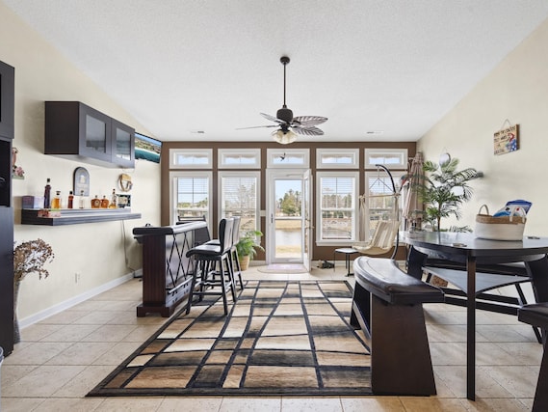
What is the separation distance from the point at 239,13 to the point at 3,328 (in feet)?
11.0

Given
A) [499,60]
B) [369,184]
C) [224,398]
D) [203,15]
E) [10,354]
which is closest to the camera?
[224,398]

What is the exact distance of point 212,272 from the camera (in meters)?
4.09

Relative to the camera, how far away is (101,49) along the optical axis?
11.7ft

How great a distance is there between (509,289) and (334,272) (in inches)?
101

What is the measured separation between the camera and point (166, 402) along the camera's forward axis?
199 centimetres

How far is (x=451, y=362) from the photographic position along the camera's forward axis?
241 cm

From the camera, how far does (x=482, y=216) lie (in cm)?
230

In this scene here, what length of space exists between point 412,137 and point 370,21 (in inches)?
136

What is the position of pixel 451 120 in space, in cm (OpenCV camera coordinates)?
(271, -131, 487)

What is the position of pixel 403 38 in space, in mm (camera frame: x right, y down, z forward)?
(1325, -1719, 3273)

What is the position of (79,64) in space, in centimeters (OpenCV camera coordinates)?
(-232, -169, 384)

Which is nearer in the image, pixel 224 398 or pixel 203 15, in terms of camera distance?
pixel 224 398

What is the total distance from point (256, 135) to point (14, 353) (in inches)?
181

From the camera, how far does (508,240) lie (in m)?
2.18

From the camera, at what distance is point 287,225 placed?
6.42 m

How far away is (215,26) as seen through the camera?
3182mm

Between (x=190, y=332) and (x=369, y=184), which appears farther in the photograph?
(x=369, y=184)

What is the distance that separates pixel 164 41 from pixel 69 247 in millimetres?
2571

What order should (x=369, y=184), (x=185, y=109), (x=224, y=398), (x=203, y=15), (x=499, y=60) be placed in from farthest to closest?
(x=369, y=184), (x=185, y=109), (x=499, y=60), (x=203, y=15), (x=224, y=398)

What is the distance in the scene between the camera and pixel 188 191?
644cm

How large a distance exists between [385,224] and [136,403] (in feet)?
14.2

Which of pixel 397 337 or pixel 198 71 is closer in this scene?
pixel 397 337
